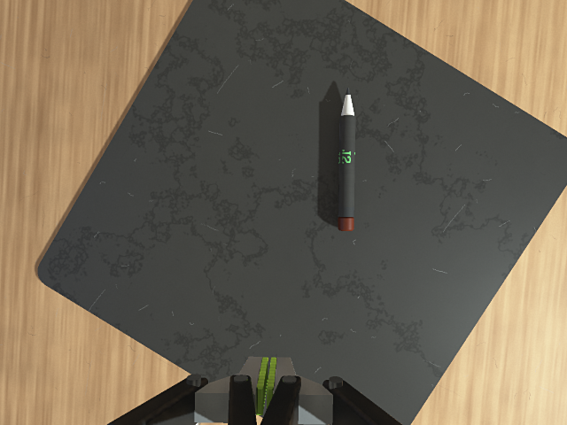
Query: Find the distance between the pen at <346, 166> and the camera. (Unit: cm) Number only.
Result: 25.1
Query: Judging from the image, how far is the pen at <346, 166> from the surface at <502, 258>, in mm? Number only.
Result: 130
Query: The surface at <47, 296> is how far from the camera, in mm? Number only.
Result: 279
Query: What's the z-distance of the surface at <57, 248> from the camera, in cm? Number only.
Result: 27.5
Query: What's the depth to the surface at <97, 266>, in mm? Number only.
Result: 274
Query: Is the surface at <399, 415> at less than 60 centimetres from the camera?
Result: Yes.
